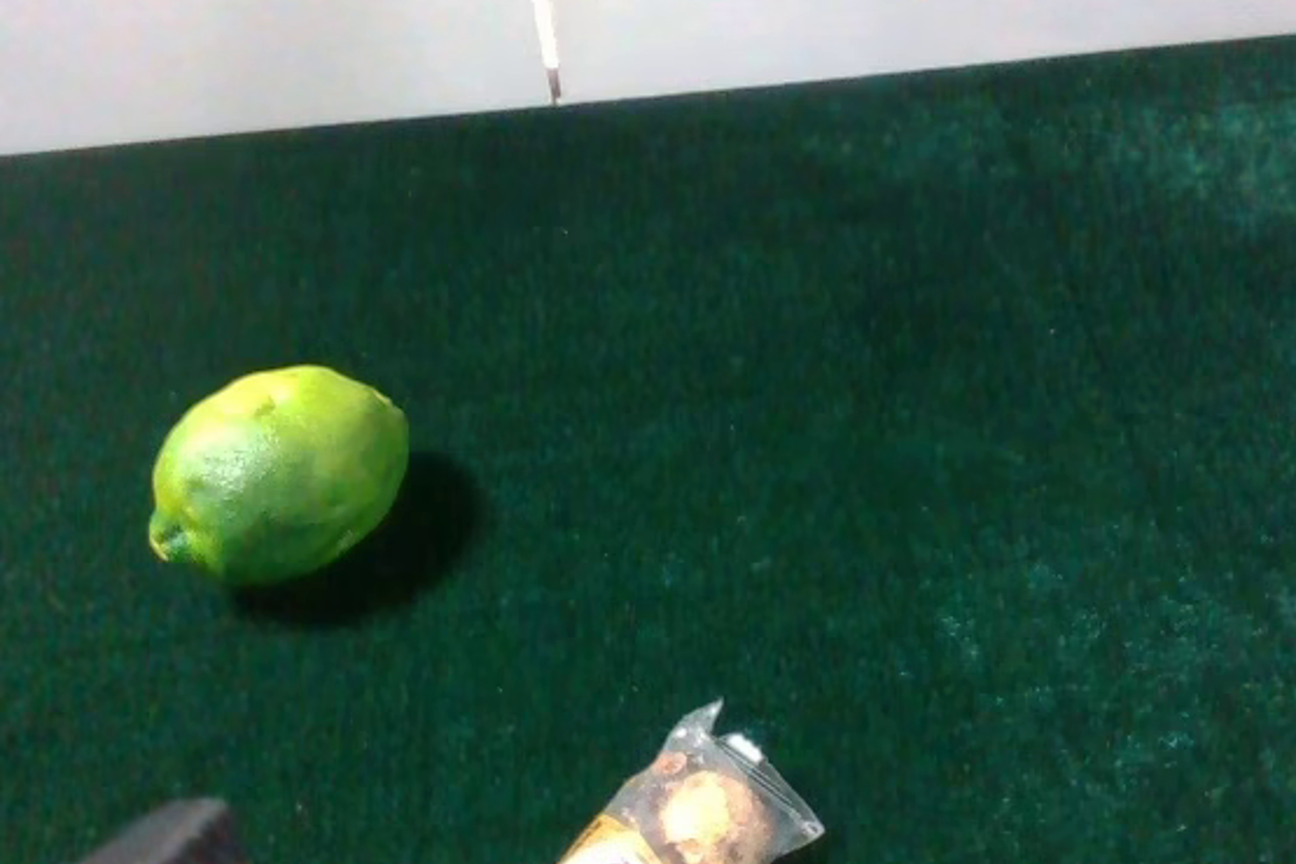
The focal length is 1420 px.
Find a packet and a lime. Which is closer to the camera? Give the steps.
Packet: pixel (687, 834), depth: about 37.5 cm
Lime: pixel (276, 472), depth: about 44.0 cm
Depths: 37.5 < 44.0
Closer: packet
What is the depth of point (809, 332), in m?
0.548
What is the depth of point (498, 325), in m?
0.556
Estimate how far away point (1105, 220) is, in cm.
58.7
